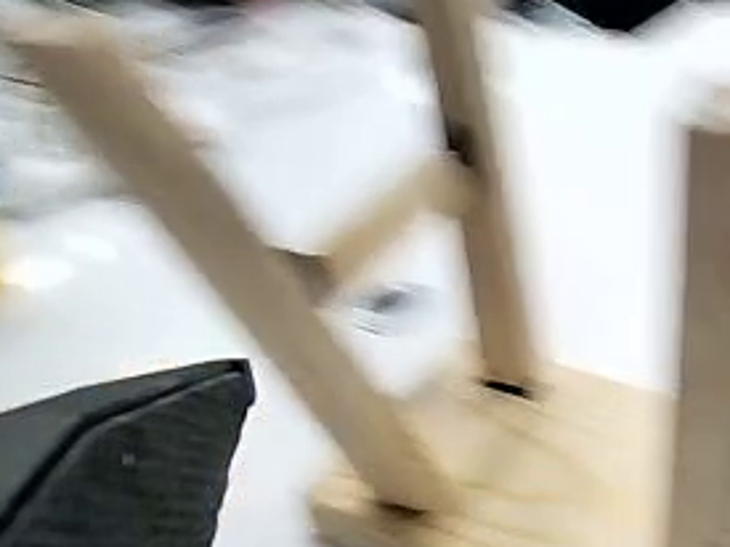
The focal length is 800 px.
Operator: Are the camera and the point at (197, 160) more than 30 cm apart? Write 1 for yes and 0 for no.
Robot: 0
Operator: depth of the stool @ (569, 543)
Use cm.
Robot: Approx. 29.4 cm.
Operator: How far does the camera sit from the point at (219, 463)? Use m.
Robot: Approx. 0.097 m.
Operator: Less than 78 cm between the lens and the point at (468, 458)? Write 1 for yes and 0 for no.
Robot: 1
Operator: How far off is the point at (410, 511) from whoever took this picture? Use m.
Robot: Approx. 0.332 m.
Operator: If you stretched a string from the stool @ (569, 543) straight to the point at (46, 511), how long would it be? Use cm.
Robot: Approx. 26.3 cm.
